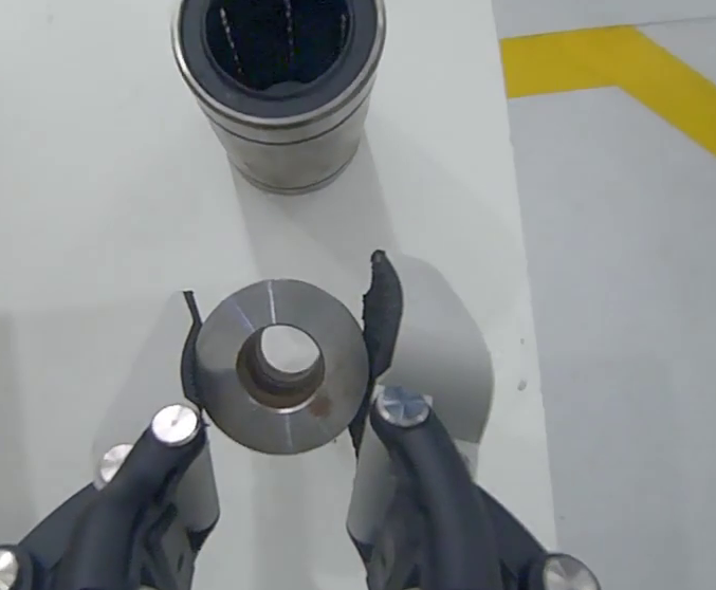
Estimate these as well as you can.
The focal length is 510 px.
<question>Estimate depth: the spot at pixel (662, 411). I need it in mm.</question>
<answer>about 800 millimetres</answer>
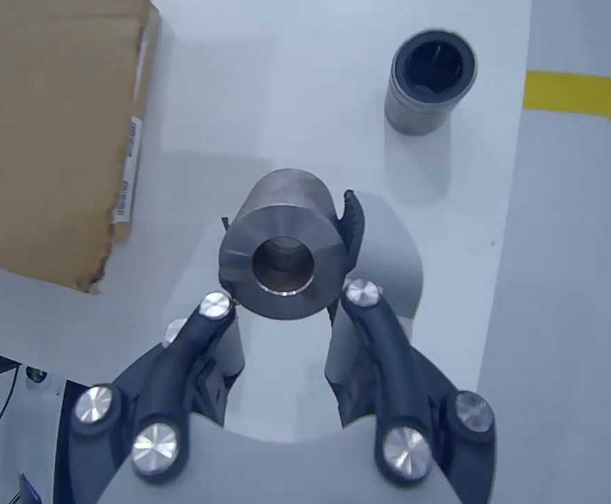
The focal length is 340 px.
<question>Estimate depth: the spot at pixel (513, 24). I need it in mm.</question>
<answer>about 241 millimetres</answer>
